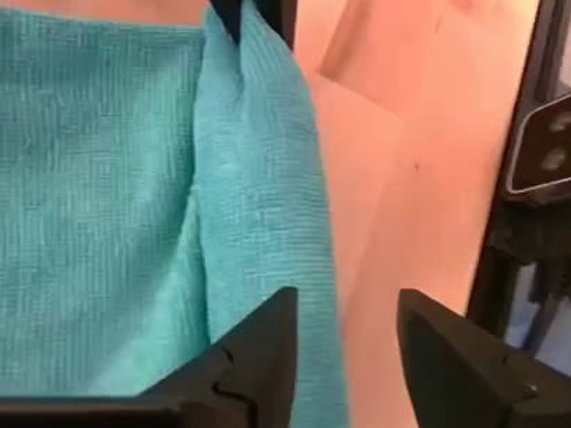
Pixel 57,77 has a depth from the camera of 15 cm.
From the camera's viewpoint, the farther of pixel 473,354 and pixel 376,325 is pixel 376,325.
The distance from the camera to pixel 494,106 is 21 cm.
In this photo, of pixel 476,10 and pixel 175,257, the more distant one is pixel 476,10.
